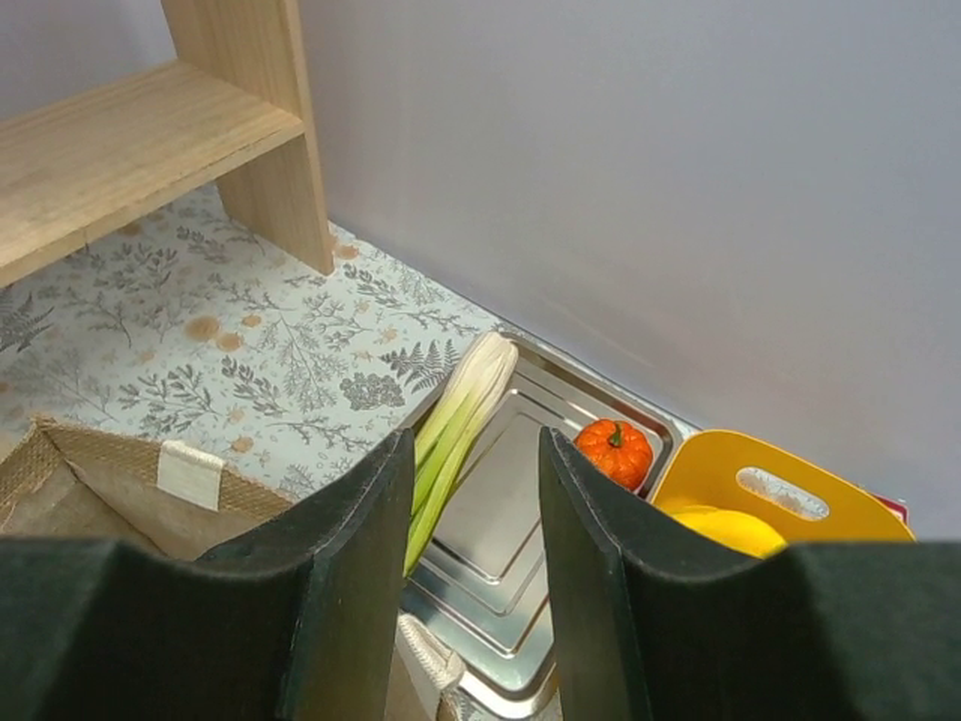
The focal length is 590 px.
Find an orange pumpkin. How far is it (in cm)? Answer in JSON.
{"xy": [614, 451], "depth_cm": 57.3}
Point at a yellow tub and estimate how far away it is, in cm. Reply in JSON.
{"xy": [759, 488], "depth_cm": 57.0}
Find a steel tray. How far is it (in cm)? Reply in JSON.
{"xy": [511, 511], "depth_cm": 58.0}
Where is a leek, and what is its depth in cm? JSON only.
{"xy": [458, 406], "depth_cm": 60.8}
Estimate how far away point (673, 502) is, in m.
0.57
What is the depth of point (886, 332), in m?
0.51
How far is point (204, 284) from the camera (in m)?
0.74
